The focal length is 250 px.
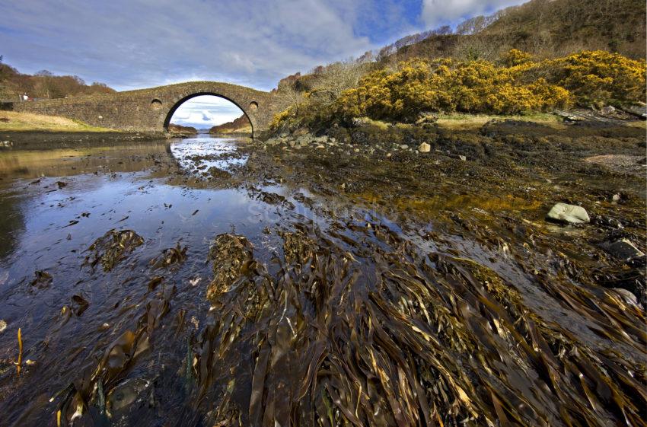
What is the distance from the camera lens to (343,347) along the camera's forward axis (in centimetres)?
240

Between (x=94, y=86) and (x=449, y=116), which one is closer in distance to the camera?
(x=449, y=116)

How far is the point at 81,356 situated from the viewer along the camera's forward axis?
215 centimetres

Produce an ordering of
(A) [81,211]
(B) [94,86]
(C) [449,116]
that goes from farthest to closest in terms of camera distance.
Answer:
(B) [94,86], (C) [449,116], (A) [81,211]

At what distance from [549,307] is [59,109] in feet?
178

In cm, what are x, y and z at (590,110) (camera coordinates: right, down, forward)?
(1657, -638, 1576)

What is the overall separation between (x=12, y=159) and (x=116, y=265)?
17.5m

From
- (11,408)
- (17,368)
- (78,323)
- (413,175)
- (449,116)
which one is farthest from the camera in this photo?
(449,116)

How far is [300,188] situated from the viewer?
838cm

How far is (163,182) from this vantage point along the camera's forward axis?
29.9ft

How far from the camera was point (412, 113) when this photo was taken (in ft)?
60.7

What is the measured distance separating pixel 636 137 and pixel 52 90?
96.1 m

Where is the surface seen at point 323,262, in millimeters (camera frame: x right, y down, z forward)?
(-6, 729, 3799)

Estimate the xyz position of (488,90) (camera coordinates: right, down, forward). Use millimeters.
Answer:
(11154, -8346, 17172)

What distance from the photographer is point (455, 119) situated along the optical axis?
54.7 feet

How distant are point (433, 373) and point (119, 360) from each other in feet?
8.53

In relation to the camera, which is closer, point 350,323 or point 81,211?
point 350,323

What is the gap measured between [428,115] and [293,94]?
26.2 m

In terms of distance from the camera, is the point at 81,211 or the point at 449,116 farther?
the point at 449,116

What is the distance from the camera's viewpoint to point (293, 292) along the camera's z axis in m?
3.12

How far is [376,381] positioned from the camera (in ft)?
6.77

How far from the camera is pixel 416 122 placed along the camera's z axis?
17.8 meters

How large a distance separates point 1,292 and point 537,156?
54.1ft
